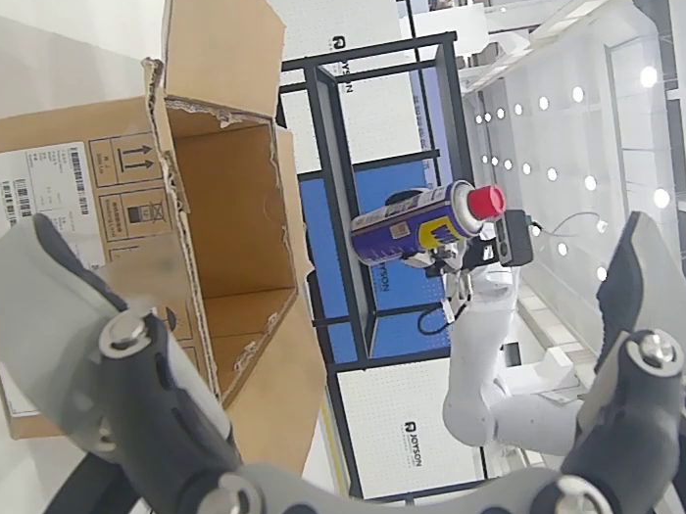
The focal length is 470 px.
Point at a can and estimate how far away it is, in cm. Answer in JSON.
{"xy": [452, 212], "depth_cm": 49.9}
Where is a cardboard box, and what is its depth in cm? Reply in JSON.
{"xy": [173, 188], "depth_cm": 31.1}
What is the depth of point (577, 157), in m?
5.900
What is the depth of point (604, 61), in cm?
529.6
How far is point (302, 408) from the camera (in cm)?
49.8
